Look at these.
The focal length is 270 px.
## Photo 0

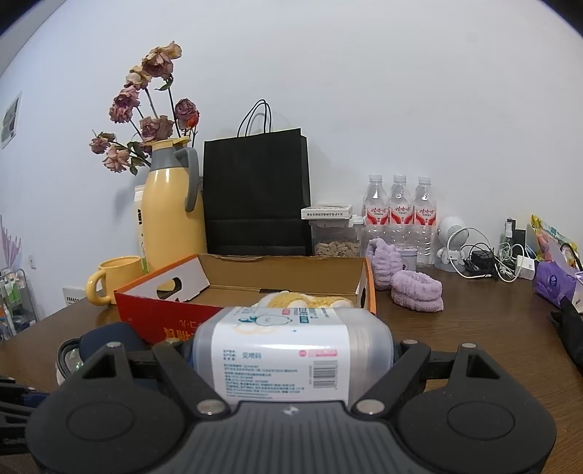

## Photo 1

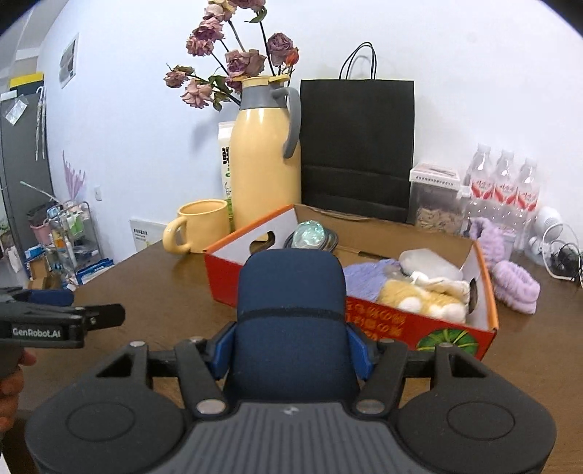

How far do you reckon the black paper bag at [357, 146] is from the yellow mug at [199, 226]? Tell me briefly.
~13.8 inches
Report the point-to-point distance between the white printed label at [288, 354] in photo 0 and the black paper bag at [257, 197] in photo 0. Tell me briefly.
About 21.6 inches, straight-line.
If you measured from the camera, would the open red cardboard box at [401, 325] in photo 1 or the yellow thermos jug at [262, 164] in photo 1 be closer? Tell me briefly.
The open red cardboard box is closer.
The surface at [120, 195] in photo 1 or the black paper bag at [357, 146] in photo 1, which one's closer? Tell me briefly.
Closer: the black paper bag at [357, 146] in photo 1
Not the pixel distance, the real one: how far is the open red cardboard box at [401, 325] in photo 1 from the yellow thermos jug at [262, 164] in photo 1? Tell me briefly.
Somewhere around 13.8 inches.
